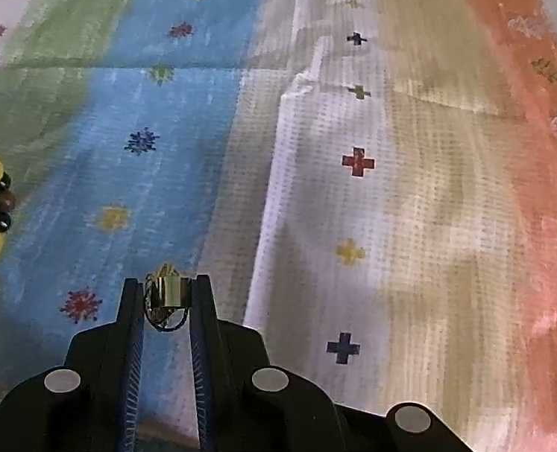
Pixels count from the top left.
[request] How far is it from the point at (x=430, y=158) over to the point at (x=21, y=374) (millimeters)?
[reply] 277 mm or so.
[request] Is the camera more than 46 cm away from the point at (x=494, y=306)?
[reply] No
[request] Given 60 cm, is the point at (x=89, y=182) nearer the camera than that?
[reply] Yes
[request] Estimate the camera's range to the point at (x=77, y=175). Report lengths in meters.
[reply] It's about 0.276 m away.
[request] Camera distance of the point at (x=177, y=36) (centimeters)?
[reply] Estimated at 33.8 cm.
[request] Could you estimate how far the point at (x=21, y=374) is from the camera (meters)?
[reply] The camera is 0.212 m from the point at (x=21, y=374).
